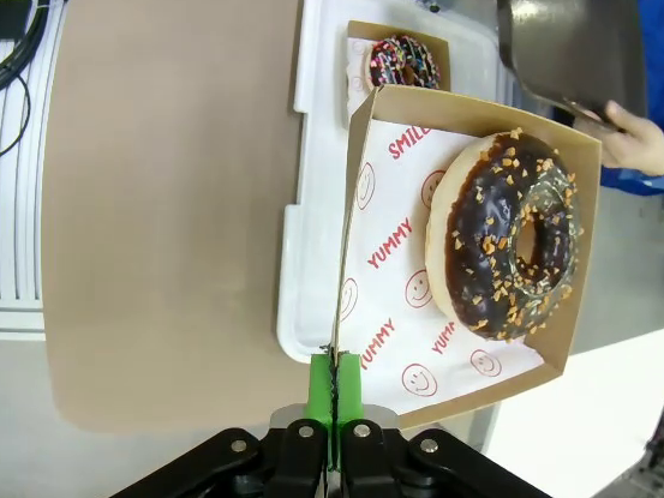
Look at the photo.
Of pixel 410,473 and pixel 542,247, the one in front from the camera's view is pixel 410,473.
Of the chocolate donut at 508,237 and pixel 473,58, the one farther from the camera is pixel 473,58.
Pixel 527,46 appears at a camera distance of 316 millimetres.
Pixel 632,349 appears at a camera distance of 969 millimetres.
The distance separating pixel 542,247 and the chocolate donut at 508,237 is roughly 23 millimetres.
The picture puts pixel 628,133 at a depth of 389 millimetres.
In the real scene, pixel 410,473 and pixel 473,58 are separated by 578 millimetres, point to point.
